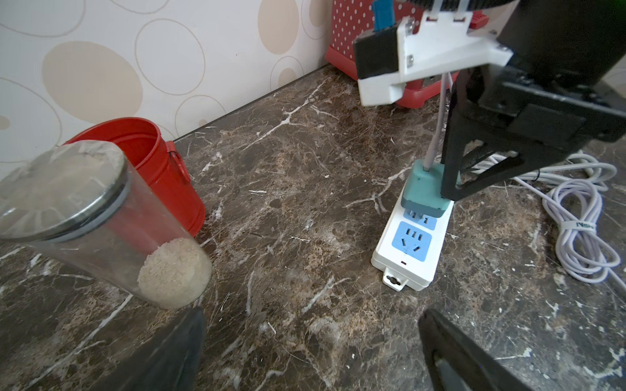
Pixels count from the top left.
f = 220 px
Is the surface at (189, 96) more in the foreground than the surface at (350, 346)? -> no
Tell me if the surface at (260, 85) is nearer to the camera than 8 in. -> no
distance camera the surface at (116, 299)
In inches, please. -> 9.3
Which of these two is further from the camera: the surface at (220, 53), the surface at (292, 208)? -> surface at (220, 53)
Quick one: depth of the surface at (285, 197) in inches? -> 12.2
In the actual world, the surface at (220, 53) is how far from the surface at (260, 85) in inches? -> 4.1
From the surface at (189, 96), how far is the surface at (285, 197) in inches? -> 10.8
